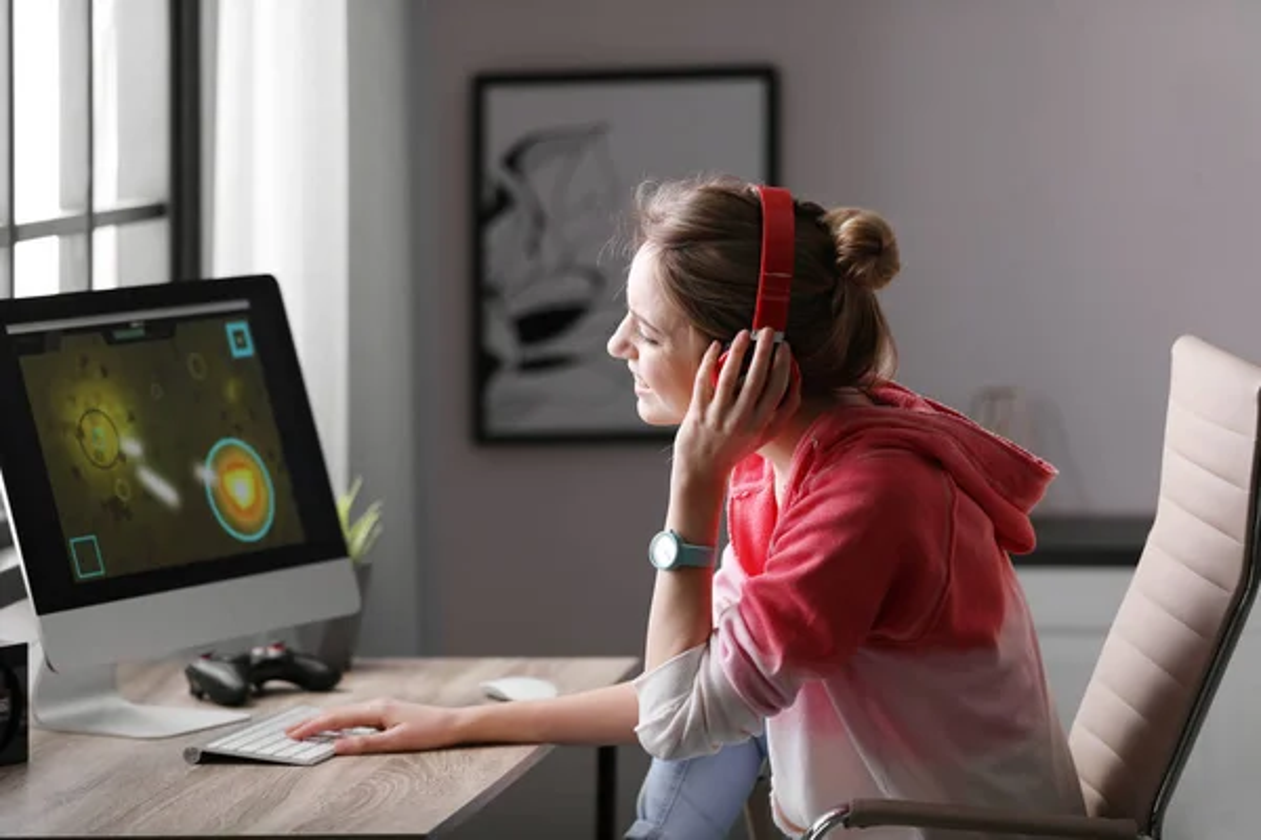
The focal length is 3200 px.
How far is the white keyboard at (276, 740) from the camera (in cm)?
364.2
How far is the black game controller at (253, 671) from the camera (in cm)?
406.5
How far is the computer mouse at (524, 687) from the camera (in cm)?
407.1
